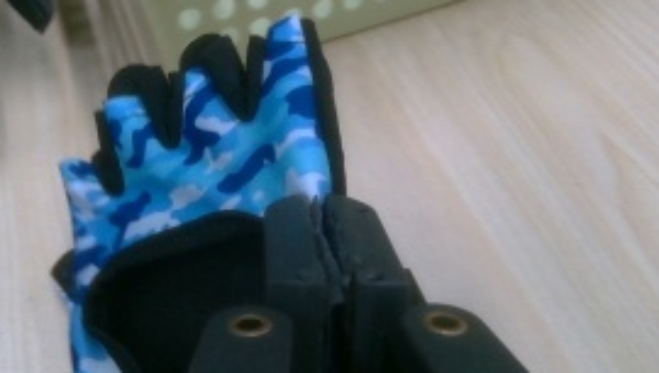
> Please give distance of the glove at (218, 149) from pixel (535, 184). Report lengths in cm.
~13.1 cm.
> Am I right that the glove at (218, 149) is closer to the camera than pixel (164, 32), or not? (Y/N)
Y.
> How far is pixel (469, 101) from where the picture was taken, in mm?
~245 mm.
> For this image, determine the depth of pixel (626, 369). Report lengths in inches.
~7.2 in.
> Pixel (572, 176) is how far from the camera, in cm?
~22.5 cm.
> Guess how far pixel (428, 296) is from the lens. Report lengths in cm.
~19.4 cm.
